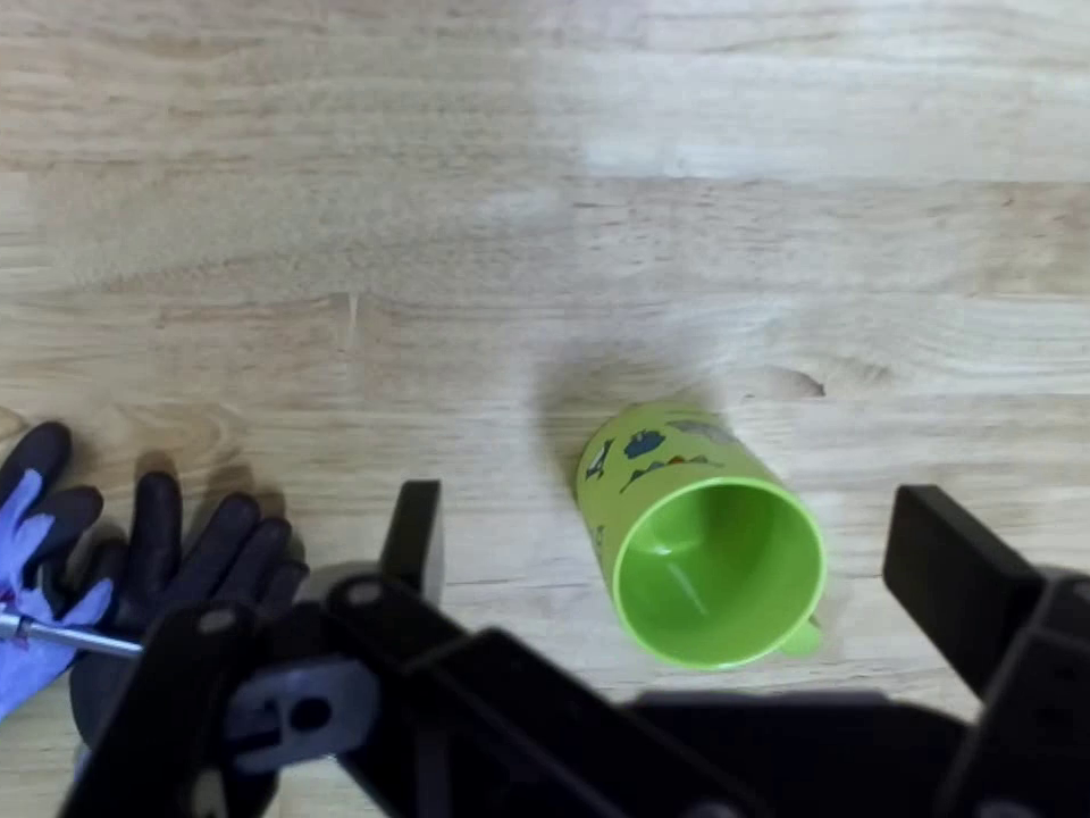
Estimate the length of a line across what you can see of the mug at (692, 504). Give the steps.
True span ~ 12.1 cm
Edges: (655, 401), (750, 661)
Span in the image = sqrt((750 - 655)**2 + (661 - 401)**2) = 277 px
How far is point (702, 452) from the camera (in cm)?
32.6
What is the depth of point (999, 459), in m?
0.425
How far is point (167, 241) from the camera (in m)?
0.356
